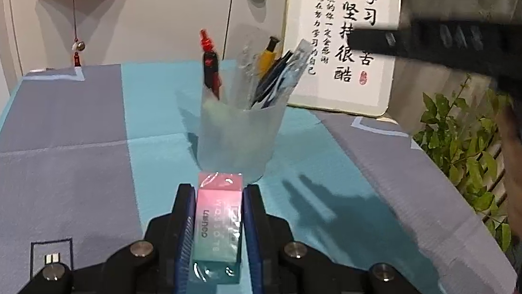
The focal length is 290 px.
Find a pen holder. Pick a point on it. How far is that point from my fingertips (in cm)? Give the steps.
Where the fingertips would meet: pixel (221, 196), depth ≈ 13.1 cm
Pen holder: pixel (237, 138), depth ≈ 24.1 cm
Forward = object depth - fingertip depth = 24.1 - 13.1 = 11.0 cm
Right of the fingertips ≈ 1.3 cm
Down from the fingertips ≈ -1.9 cm
Total distance = √(forward² + right² + down²) = √(11.0² + 1.3² + (-1.9)²) = 11.2 cm
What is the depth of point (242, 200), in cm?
11.7
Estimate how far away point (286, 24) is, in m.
0.385
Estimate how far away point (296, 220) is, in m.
0.255
